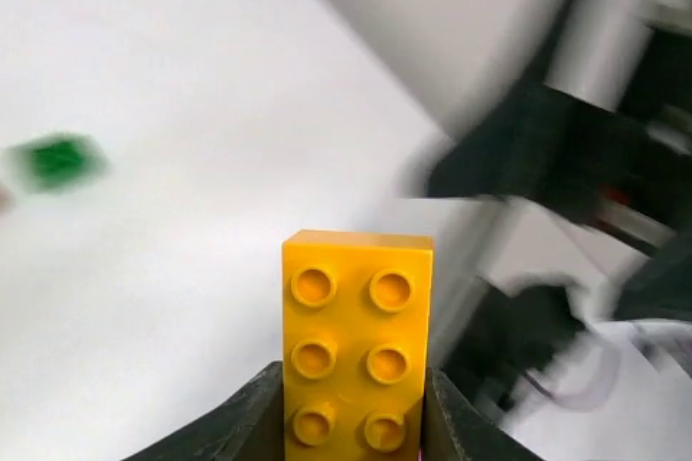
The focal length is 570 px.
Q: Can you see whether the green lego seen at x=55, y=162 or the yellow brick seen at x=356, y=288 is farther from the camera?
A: The green lego.
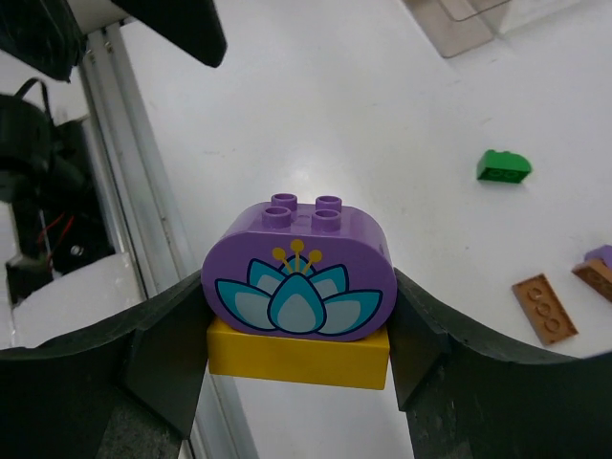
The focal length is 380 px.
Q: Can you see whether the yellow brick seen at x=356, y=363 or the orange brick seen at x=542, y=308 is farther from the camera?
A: The orange brick.
